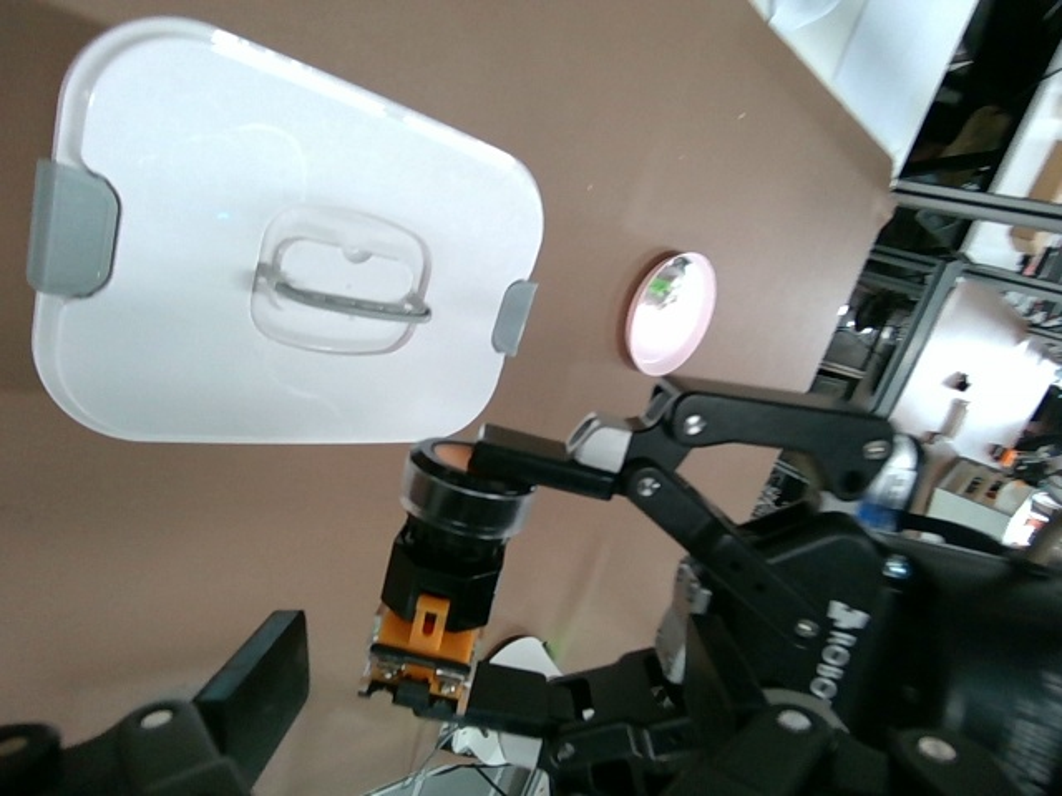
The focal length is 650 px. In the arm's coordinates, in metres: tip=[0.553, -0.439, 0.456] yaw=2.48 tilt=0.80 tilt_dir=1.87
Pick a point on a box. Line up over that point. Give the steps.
Box: pixel (199, 315)
Where the gripper would land: (469, 621)
Gap right in the image ≈ 0.014 m, ignoring height (the point only appears left of the landing spot because of the viewpoint)
Gap up in the image ≈ 0.000 m
Image right, in the arm's axes = (cos(yaw), sin(yaw)) = (cos(2.48), sin(2.48)) = (-0.789, 0.614)
Image up, in the arm's axes = (-sin(yaw), cos(yaw)) = (-0.614, -0.789)
Move = gap right · image right + gap up · image up = 0.014 · (-0.789, 0.614) + 0.000 · (-0.614, -0.789) = (-0.011, 0.009) m
Goal = tip + move = (0.553, -0.439) + (-0.011, 0.009) = (0.542, -0.430) m
Length of the move = √((-0.011)² + 0.009²) = 0.014 m
Lined up to begin with (within 0.02 m)? 0.014 < 0.02, so yes
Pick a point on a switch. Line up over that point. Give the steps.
Switch: pixel (447, 563)
Where the gripper would land: (469, 621)
Gap right in the image ≈ 0.000 m
Gap up in the image ≈ 0.014 m
Image right, in the arm's axes = (cos(yaw), sin(yaw)) = (cos(2.48), sin(2.48)) = (-0.789, 0.614)
Image up, in the arm's axes = (-sin(yaw), cos(yaw)) = (-0.614, -0.789)
Move = gap right · image right + gap up · image up = 0.000 · (-0.789, 0.614) + 0.014 · (-0.614, -0.789) = (-0.009, -0.011) m
Goal = tip + move = (0.553, -0.439) + (-0.009, -0.011) = (0.544, -0.450) m
Length of the move = √((-0.009)² + (-0.011)²) = 0.014 m
Lined up to begin with (within 0.02 m)? 0.014 < 0.02, so yes
